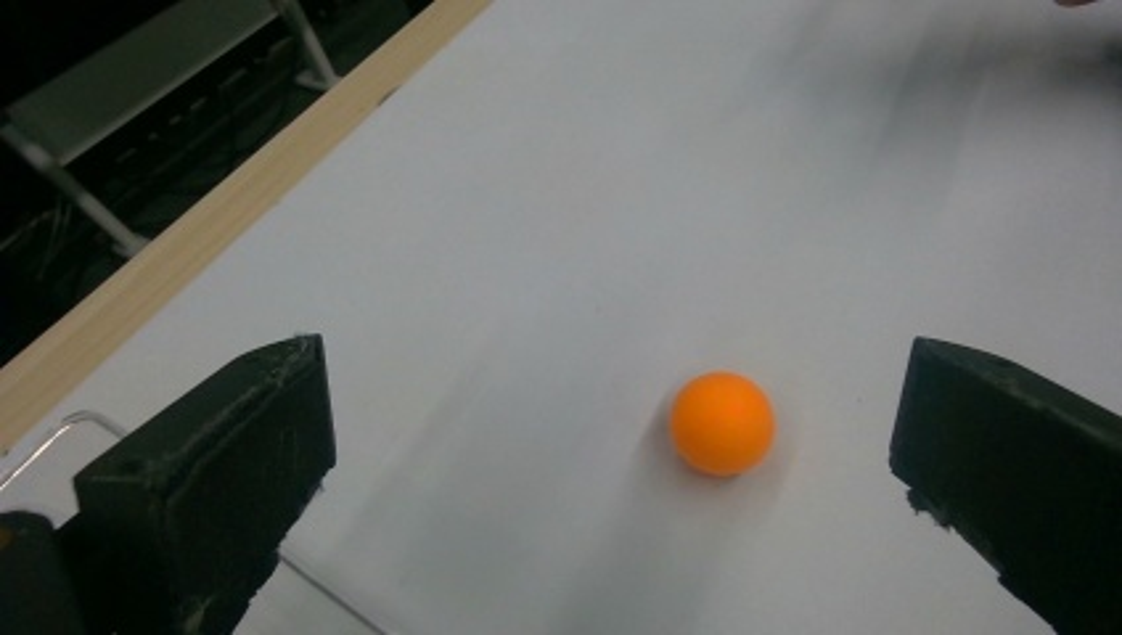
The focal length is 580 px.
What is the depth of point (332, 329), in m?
0.318
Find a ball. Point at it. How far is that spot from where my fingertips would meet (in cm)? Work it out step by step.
Where the fingertips would meet: pixel (610, 356), depth ≈ 11.4 cm
Ball: pixel (721, 424), depth ≈ 21.4 cm
Ahead = object depth - fingertip depth = 21.4 - 11.4 = 10.0 cm
Right of the fingertips ≈ 5.0 cm
Down from the fingertips ≈ 3.2 cm
Distance = sqrt(ahead^2 + right^2 + down^2) = sqrt(10.0^2 + 5.0^2 + 3.2^2) = 11.6 cm
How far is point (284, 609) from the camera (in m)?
0.232
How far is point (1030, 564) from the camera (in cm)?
6.7
